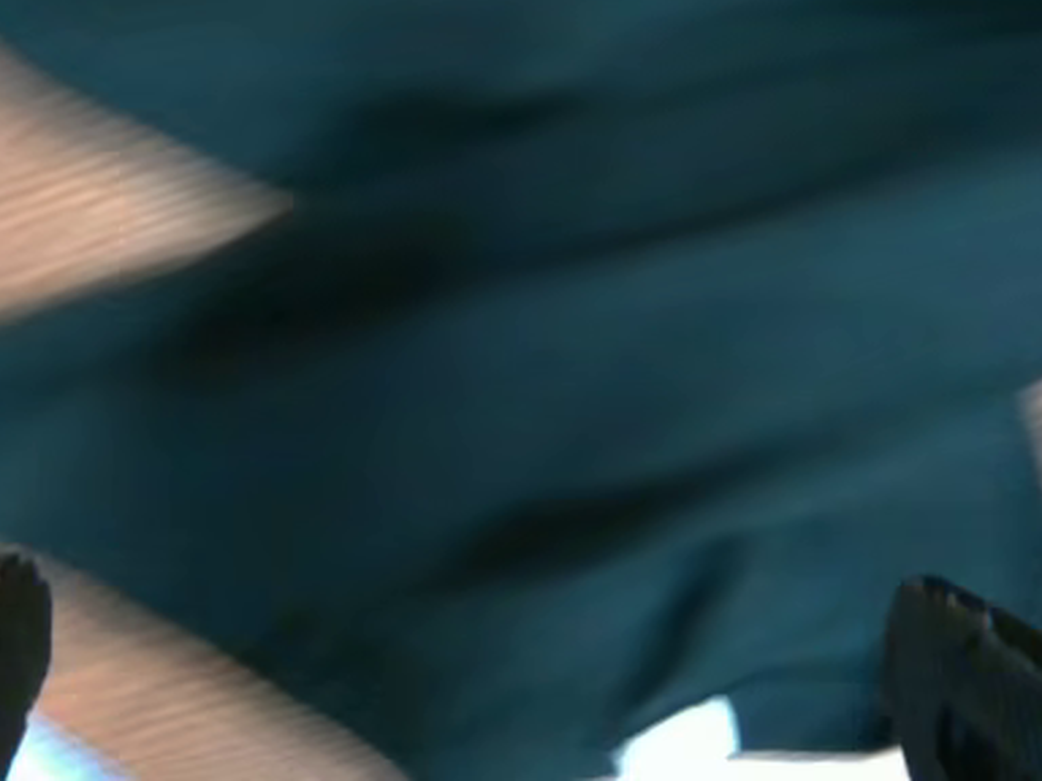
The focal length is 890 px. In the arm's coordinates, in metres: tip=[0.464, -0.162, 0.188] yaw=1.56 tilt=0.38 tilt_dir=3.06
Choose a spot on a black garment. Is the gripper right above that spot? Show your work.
Black garment: at (766, 104)
Spot straight below the gripper: (450, 352)
Offset right in the picture ≈ 0.098 m
Offset up in the picture ≈ 0.080 m
Picture right, in the arm's axes = (cos(yaw), sin(yaw)) = (cos(1.56), sin(1.56)) = (0.011, 1.000)
Picture up, in the arm's axes = (-sin(yaw), cos(yaw)) = (-1.000, 0.011)
Move = offset right · picture right + offset up · picture up = 0.098 · (0.011, 1.000) + 0.080 · (-1.000, 0.011) = (-0.079, 0.099) m
New position = tip + move = (0.464, -0.162) + (-0.079, 0.099) = (0.385, -0.063) m
Distance to move = √((-0.079)² + 0.099²) = 0.127 m
Lined up (within 0.02 m)? 0.127 ≥ 0.02, so no
